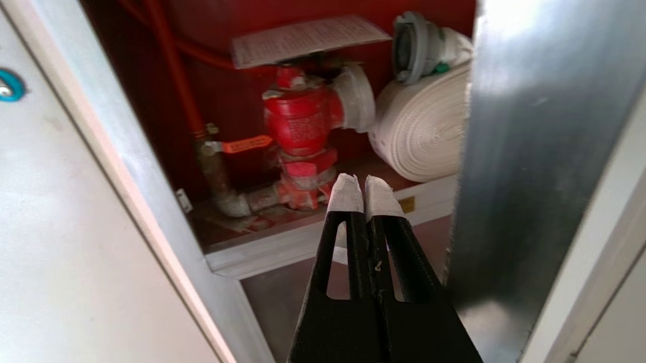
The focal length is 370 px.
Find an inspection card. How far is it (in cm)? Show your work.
Location: (306, 39)
Endpoints: (231, 54), (374, 25)
Span in the image = √((374 - 231)² + (54 - 25)²) = 146 px
True span ≈ 19.6 cm
Distance from the camera = focal length · true span / span in the image = 370 · 19.6 / 146 = 49.7 cm
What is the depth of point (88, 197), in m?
0.69
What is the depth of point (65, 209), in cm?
68.6
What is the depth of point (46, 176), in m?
0.64
